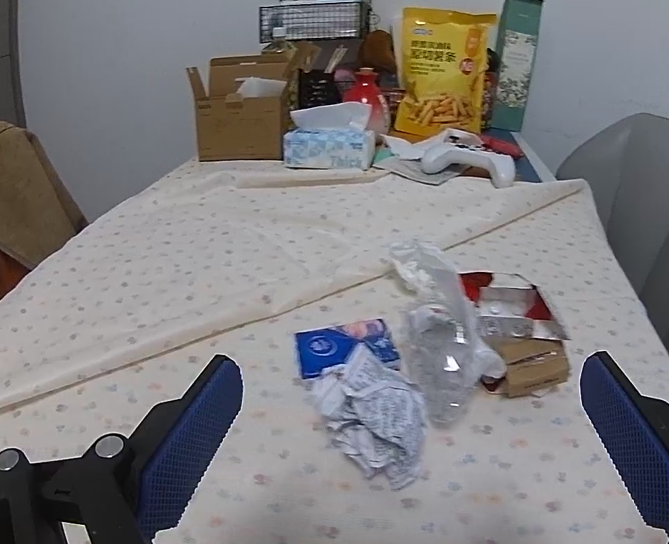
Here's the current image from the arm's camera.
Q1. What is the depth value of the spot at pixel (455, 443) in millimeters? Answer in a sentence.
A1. It's 261 millimetres away.

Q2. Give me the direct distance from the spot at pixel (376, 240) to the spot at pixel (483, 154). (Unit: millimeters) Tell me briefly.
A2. roughly 287 millimetres

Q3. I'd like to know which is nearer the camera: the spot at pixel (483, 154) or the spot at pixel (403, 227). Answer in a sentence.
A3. The spot at pixel (403, 227) is closer.

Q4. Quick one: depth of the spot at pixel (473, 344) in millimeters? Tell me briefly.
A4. Close to 242 millimetres.

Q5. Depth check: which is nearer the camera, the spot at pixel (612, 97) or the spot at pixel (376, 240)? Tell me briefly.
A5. The spot at pixel (376, 240), by the look of it.

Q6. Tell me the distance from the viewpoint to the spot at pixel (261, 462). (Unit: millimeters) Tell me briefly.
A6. Roughly 254 millimetres from the viewpoint.

